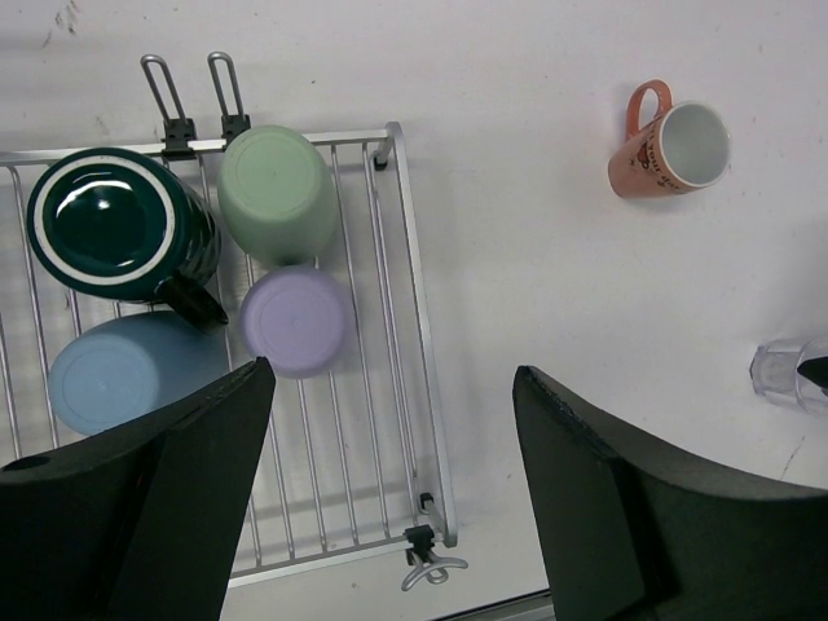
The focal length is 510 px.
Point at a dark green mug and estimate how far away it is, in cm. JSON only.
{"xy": [105, 227], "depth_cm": 26.7}
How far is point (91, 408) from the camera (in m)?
0.24
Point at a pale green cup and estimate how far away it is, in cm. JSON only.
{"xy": [274, 194], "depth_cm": 26.5}
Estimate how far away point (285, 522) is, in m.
0.41
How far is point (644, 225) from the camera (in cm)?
48.6
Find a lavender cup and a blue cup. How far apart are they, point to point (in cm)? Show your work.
Lavender cup: pixel (295, 320), depth ≈ 26.4 cm
Blue cup: pixel (123, 373), depth ≈ 24.8 cm
Difference across the image ≈ 8.6 cm
Depth difference = 26.4 - 24.8 = 1.6 cm
Distance = sqrt(difference across the image^2 + depth difference^2) = sqrt(8.6^2 + 1.6^2) = 8.7 cm
